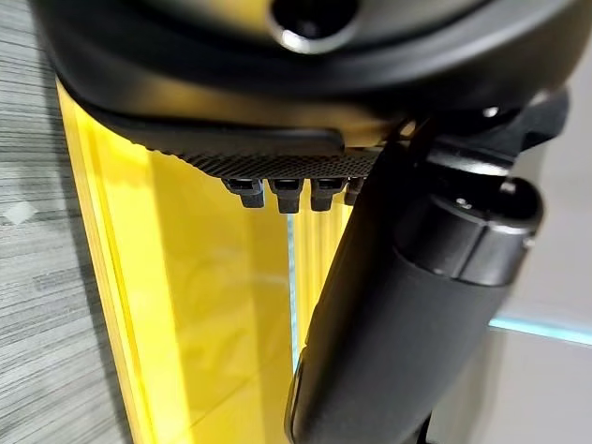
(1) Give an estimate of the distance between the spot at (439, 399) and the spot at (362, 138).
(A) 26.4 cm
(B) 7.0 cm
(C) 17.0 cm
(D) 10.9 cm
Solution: B
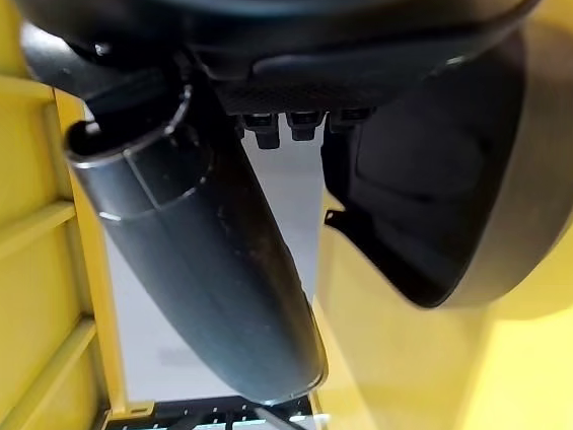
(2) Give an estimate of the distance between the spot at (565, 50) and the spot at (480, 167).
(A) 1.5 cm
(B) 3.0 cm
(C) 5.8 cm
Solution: C
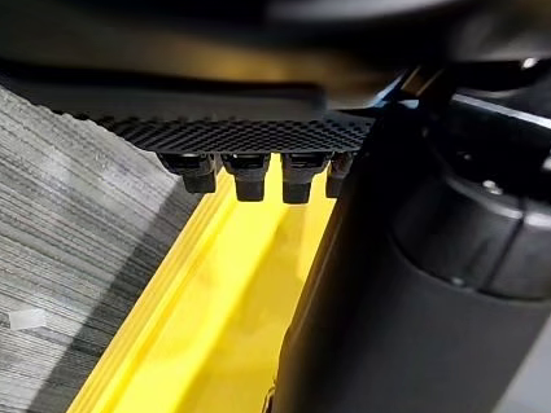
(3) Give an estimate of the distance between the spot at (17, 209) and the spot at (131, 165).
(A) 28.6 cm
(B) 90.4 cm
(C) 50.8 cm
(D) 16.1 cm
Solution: D
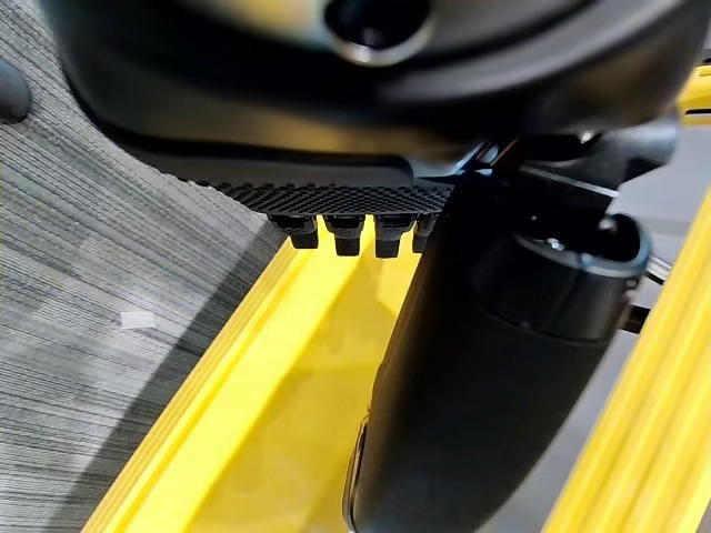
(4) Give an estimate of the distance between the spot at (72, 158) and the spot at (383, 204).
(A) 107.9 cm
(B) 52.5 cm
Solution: B
